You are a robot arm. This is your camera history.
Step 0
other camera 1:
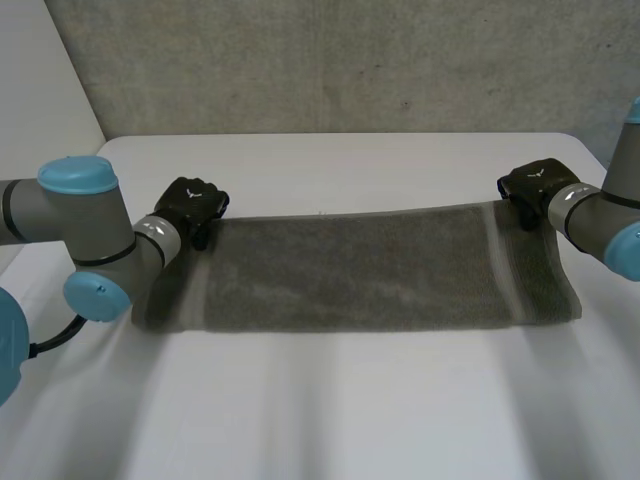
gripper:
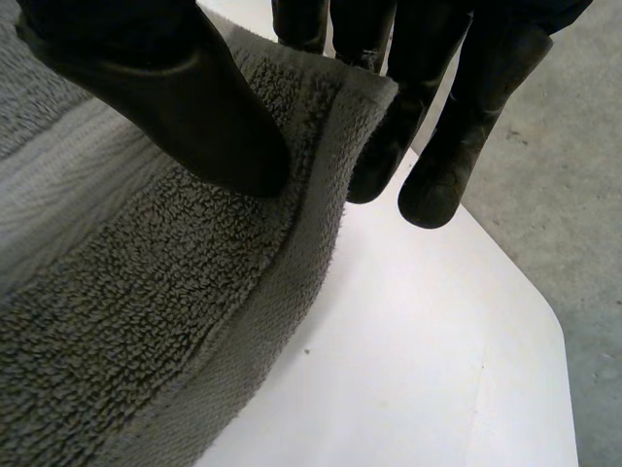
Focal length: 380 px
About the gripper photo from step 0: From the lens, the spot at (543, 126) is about 18.0 inches away.
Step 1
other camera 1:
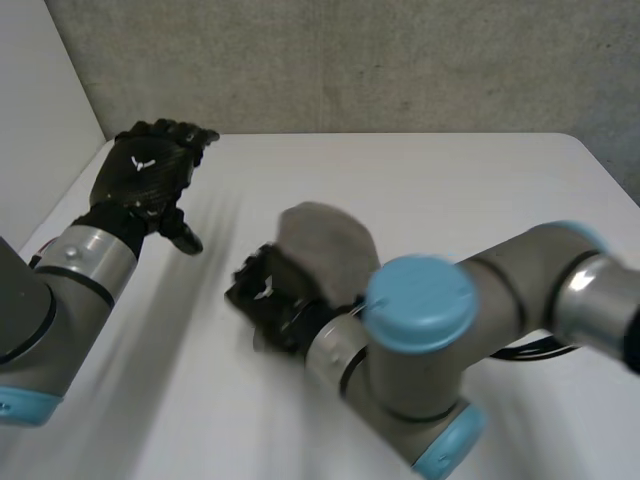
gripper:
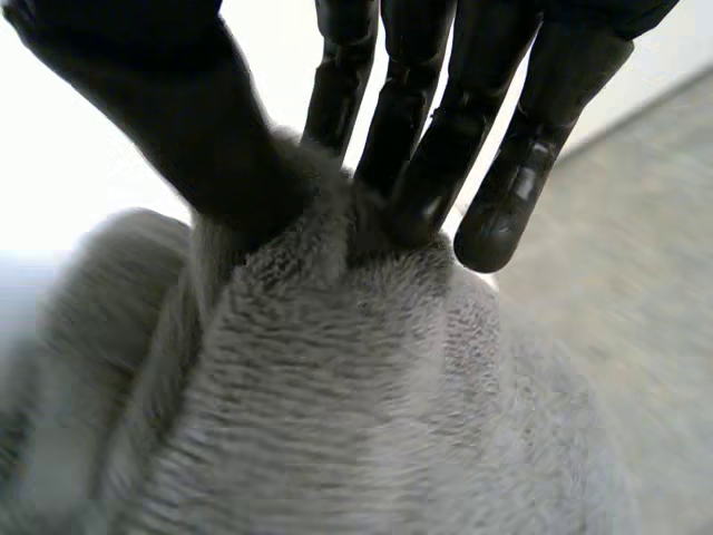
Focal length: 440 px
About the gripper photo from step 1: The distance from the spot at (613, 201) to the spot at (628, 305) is 7.3 inches.
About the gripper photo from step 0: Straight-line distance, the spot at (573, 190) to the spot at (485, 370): 11.3 inches.
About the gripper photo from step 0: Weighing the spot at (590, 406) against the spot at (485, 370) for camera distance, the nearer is the spot at (485, 370).
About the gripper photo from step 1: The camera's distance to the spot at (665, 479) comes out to 20.6 inches.
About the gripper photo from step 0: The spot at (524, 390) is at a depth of 13.4 inches.
